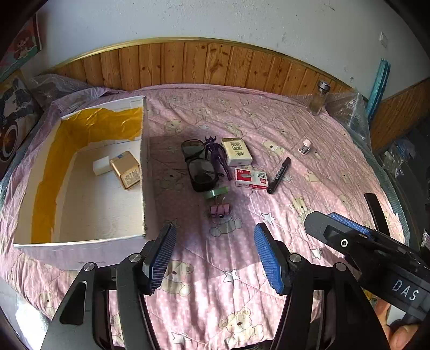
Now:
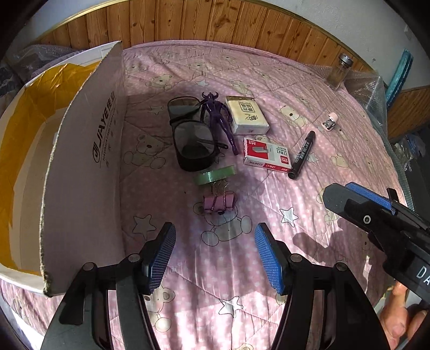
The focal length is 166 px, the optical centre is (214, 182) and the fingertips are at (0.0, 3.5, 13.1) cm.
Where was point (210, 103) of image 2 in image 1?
[211, 145]
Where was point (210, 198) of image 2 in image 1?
[214, 207]
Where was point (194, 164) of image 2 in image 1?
[202, 187]
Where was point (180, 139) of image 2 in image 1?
[192, 171]
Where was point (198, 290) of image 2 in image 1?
[209, 265]
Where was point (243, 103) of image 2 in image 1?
[233, 143]
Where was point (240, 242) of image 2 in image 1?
[234, 234]
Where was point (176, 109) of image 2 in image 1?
[187, 149]
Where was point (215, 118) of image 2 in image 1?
[215, 156]
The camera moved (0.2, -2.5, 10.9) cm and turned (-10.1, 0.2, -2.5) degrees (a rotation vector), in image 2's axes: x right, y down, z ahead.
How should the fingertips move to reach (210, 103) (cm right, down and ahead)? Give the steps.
Match in image 1: (211, 145)
Lens distortion: too large to triangulate
Depth by eye ~ 23.3 cm
Right of the camera ~ -0.7 cm
Down from the camera ~ -12.1 cm
From the fingertips = (right, down, depth) - fingertips = (-0.7, -12.1, 23.3) - (0.0, 3.5, 13.1) = (-0.7, -15.6, 10.2) cm
Between the fingers? no
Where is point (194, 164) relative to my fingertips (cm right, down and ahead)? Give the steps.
Match in image 1: (202, 187)
Lens distortion: small
Without the rotation = (202, 187) rotated by (10.1, -0.2, 2.5) degrees = (202, 157)
Parallax in x = 202 - 194 = 8 px, too small to triangulate
Depth by eye ~ 19.4 cm
Right of the camera ~ -2.5 cm
Down from the camera ~ -2.2 cm
From the fingertips = (right, down, depth) - fingertips = (-2.5, -2.2, 19.4) - (0.0, 3.5, 13.1) = (-2.5, -5.7, 6.3) cm
Between the fingers? no
